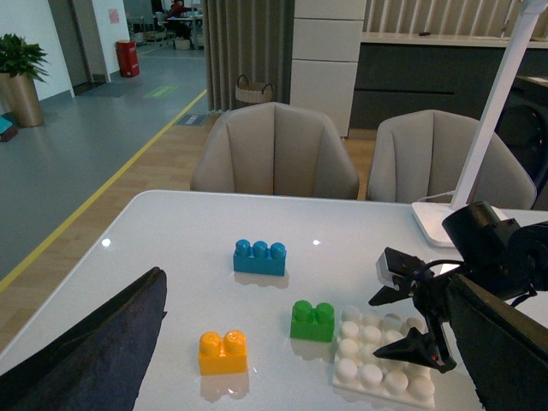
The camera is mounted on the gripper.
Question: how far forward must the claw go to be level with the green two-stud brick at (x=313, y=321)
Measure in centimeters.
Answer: About 26.5 cm.

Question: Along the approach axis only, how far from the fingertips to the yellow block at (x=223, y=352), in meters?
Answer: About 0.210 m, forward only.

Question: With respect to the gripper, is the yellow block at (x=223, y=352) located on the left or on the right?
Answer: Hmm, left.

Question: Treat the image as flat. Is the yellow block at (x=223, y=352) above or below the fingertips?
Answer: The yellow block at (x=223, y=352) appears below the fingertips in the image.

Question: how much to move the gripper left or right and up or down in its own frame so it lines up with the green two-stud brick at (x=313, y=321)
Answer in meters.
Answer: Move 0.049 m right and 0.312 m down.

